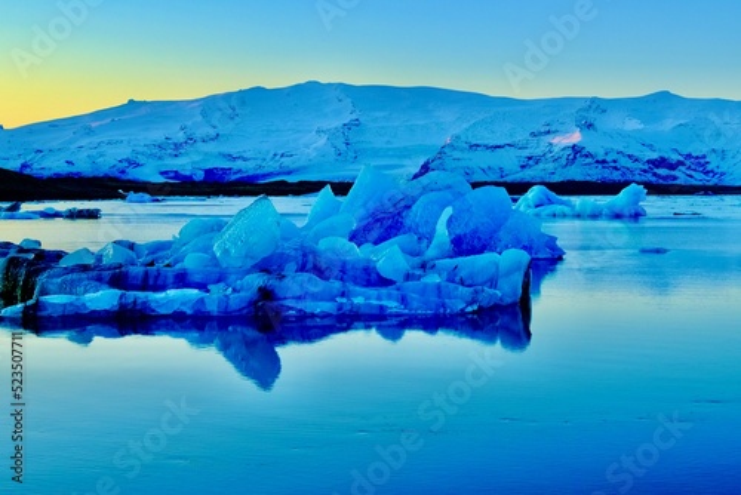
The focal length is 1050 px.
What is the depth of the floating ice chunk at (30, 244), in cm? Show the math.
Opposite edges: (18, 244), (42, 244)
Physical span ≈ 25.4 cm
Span in the image = 42 - 18 = 24 px
Depth = focal length × physical span / span in the image = 1050 × 25.4 / 24 = 1111.2 cm
